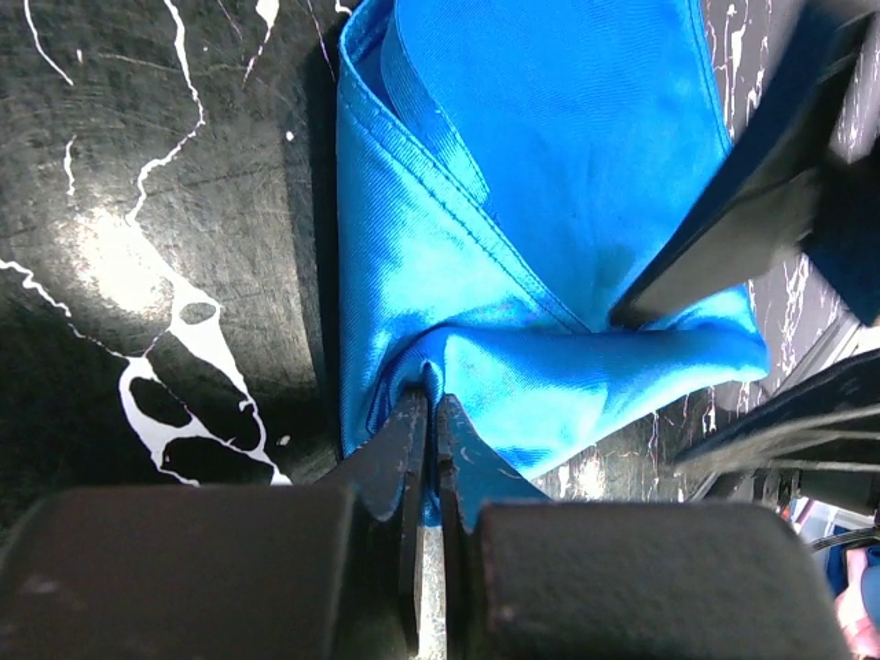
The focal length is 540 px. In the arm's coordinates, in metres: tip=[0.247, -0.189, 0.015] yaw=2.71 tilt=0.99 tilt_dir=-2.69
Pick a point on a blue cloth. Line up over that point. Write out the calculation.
Blue cloth: pixel (527, 145)
Spot straight below the gripper: (435, 404)
Gap right in the image ~ 0.045 m
Gap up in the image ~ 0.076 m
Image right, in the arm's axes = (cos(yaw), sin(yaw)) = (cos(2.71), sin(2.71)) = (-0.908, 0.418)
Image up, in the arm's axes = (-sin(yaw), cos(yaw)) = (-0.418, -0.908)
Move = gap right * image right + gap up * image up = 0.045 * (-0.908, 0.418) + 0.076 * (-0.418, -0.908) = (-0.073, -0.050) m
New position = tip + move = (0.247, -0.189) + (-0.073, -0.050) = (0.174, -0.239) m
Distance to move = sqrt((-0.073)**2 + (-0.050)**2) = 0.088 m
Lined up before the move (within 0.02 m)? 0.088 >= 0.02, so no
